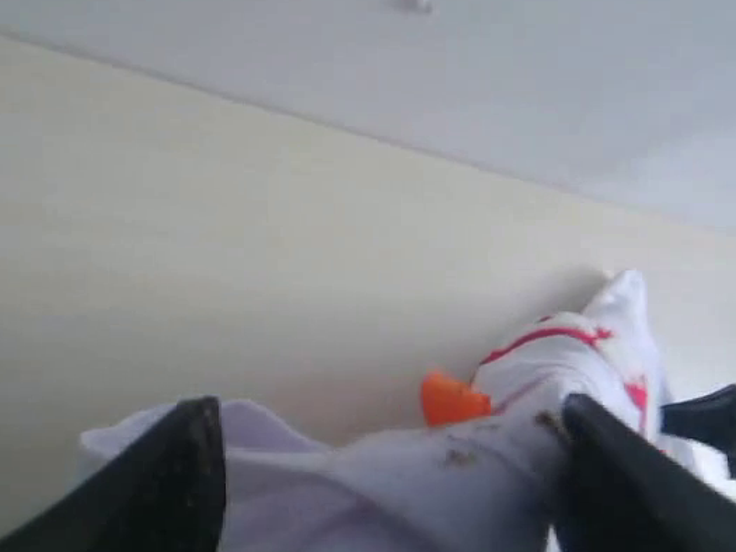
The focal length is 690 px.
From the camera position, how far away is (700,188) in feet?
2.467

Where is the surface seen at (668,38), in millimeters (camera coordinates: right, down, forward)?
(202, -160, 462)

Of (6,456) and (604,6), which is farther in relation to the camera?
(604,6)

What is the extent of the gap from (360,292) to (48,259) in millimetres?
202

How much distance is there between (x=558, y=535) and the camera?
114 mm

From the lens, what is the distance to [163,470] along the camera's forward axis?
93 mm

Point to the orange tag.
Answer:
(452,399)

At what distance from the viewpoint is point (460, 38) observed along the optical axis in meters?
0.427

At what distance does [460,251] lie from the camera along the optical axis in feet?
1.852

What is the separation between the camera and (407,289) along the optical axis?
505 mm

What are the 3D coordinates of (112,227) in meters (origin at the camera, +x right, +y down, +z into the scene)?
(-0.136, -0.026, 0.372)

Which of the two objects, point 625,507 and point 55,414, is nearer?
point 625,507

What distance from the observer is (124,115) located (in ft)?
1.316

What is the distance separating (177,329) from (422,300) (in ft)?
0.652

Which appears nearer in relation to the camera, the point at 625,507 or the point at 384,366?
the point at 625,507

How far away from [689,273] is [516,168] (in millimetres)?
342

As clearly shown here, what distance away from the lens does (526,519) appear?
0.354 ft

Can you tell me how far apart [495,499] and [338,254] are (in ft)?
1.216
